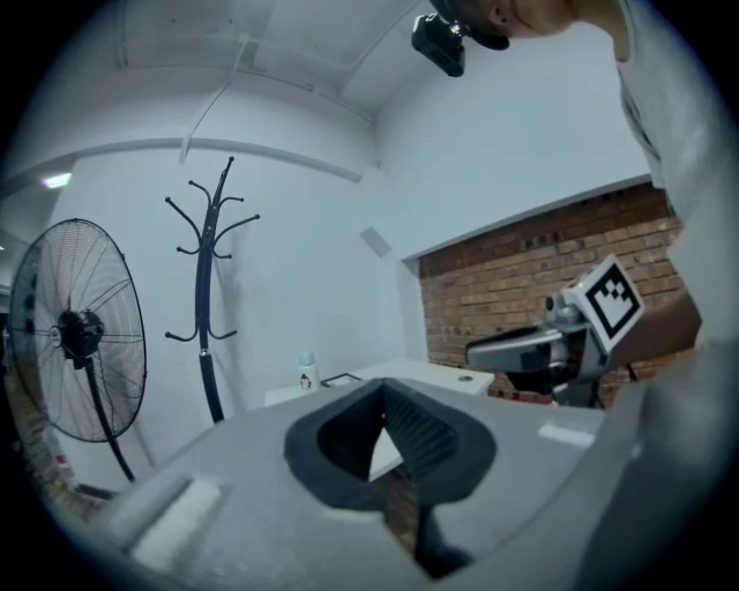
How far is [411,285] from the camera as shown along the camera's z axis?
1.175 metres

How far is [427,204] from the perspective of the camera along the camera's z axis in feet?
3.139

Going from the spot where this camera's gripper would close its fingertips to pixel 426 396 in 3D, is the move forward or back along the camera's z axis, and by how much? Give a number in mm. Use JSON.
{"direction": "back", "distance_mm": 27}

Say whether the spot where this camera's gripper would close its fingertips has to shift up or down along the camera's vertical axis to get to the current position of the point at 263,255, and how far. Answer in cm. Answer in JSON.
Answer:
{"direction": "up", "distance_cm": 24.4}

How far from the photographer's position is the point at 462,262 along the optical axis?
946 mm

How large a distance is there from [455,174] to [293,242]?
0.974m

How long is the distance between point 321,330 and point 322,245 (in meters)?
0.503

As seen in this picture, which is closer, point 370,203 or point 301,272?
point 301,272

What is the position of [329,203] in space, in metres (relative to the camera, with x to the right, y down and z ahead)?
(-0.307, -0.595, 1.070)

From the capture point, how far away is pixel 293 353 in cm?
81.6

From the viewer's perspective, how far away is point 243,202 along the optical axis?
2.475 feet

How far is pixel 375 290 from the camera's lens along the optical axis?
1.179 metres

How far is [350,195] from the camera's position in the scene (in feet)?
3.879

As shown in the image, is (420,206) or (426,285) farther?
(426,285)

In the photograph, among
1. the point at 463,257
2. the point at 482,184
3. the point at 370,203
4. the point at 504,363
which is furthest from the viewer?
the point at 370,203

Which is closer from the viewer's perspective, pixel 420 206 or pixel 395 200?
pixel 420 206

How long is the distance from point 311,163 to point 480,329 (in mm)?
1510

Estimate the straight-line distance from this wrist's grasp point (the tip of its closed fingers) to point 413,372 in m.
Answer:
0.775

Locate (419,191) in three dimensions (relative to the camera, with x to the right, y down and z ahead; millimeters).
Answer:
(280, -647, 999)

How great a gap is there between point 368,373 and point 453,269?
76.3cm

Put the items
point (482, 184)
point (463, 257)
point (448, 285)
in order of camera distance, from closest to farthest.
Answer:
point (482, 184) < point (463, 257) < point (448, 285)

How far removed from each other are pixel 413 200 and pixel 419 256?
1.273 ft

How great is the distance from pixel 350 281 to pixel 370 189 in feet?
2.223

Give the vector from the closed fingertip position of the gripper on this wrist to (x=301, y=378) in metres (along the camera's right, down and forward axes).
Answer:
(-0.295, 0.281, 0.500)

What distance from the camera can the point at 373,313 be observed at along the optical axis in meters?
1.139

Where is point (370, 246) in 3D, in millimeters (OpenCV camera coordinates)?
(-39, -327, 1209)

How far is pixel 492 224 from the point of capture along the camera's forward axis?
2.279ft
